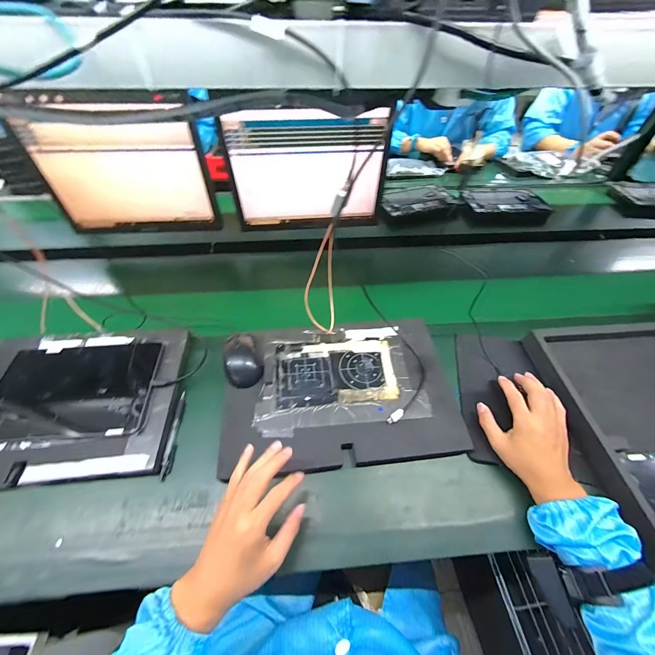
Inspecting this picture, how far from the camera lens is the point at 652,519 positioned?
14.94 inches

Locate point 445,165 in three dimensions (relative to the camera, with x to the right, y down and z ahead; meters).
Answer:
(0.445, -0.609, 1.115)

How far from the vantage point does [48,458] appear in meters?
0.422

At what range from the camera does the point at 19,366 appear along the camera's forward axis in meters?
0.499

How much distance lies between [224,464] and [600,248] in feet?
4.762

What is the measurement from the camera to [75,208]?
70.1cm

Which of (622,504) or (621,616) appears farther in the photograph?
(622,504)

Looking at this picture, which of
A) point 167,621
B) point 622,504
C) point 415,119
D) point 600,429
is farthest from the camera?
point 415,119

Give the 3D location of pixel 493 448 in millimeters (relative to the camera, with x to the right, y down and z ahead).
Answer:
(255, 186, 454)

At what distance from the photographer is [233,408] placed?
47.9 centimetres

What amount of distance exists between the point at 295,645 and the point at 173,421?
340mm

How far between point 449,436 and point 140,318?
1.946ft

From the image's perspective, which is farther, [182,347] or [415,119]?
[415,119]

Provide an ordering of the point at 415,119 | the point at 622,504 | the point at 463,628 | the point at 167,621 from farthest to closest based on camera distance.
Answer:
the point at 415,119, the point at 463,628, the point at 622,504, the point at 167,621

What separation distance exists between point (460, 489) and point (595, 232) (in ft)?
2.827

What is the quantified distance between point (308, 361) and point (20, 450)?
439 millimetres

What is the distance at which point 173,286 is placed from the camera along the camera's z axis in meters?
0.897

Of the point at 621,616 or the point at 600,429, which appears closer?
the point at 621,616

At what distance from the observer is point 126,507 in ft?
1.366

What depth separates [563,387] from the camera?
1.623ft

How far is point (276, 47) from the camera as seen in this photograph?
11.19 inches

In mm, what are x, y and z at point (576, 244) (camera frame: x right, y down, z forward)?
(981, -325, 1164)

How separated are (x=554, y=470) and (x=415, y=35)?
54.0 centimetres
